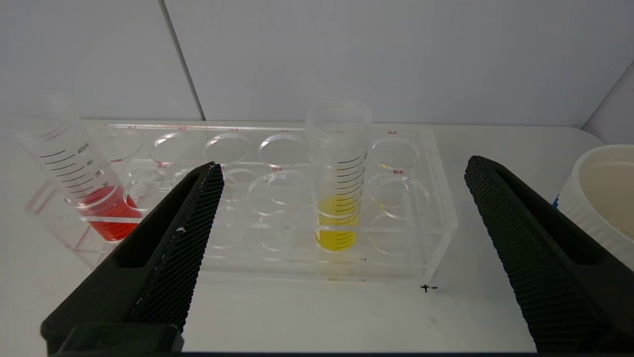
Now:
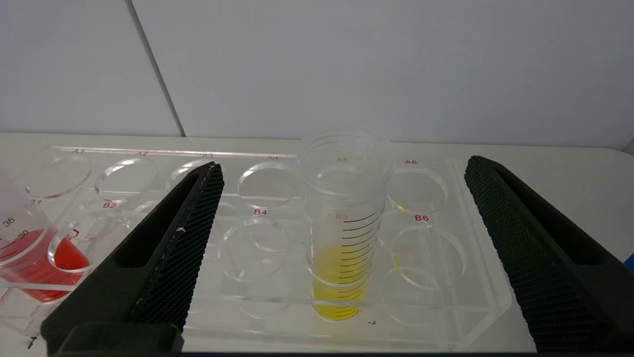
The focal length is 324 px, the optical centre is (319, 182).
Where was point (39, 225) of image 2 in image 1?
[113, 182]
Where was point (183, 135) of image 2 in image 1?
[203, 119]
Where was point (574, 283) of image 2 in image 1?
on the gripper
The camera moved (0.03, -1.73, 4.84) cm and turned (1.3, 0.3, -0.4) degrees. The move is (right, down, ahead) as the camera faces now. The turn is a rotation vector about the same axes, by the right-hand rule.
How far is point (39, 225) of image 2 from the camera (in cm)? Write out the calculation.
Same point in image 1: (113, 182)
Lens distortion: small
With the camera's turn undone = (113, 182) rotated by (-1.3, -0.3, 0.4) degrees = (111, 188)
Shift in x = 111 - 39 = 72 px
Pixels from centre = 111 - 319 = -208 px
Depth = (focal length * move right - pixels from centre * move ahead) / shift = (324 * 0.03 - (-208) * 4.84) / 72 = (9.72 - (-1006.72)) / 72 = 1016.44 / 72 = 14.1 cm
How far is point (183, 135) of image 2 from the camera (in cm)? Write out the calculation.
Same point in image 1: (203, 119)
Lens distortion: small
With the camera's turn undone = (203, 119) rotated by (-1.3, -0.3, 0.4) degrees = (202, 126)
Shift in x = 202 - 183 = 19 px
Pixels from centre = 202 - 319 = -117 px
Depth = (focal length * move right - pixels from centre * move ahead) / shift = (324 * 0.03 - (-117) * 4.84) / 19 = (9.72 - (-566.28)) / 19 = 576 / 19 = 30.3 cm
